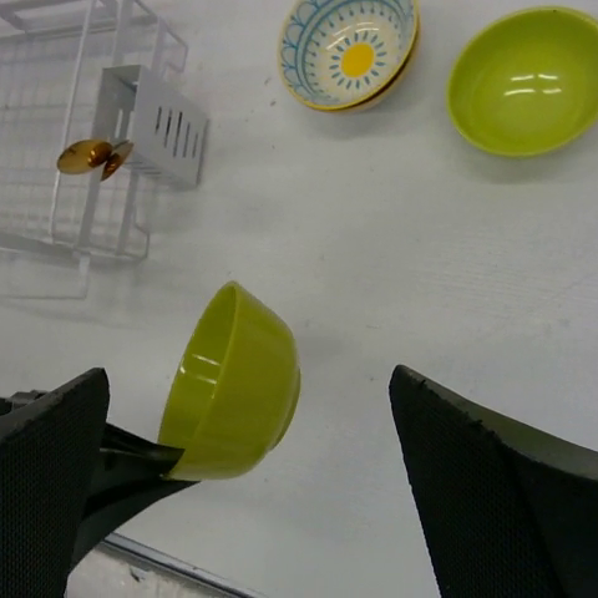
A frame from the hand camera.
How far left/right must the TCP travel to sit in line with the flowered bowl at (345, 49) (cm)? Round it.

9 cm right or so.

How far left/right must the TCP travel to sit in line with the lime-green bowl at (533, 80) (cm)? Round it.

22 cm right or so.

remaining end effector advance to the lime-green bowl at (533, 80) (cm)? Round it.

30 cm.

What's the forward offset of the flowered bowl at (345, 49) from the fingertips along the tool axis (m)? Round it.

0.39 m or so.

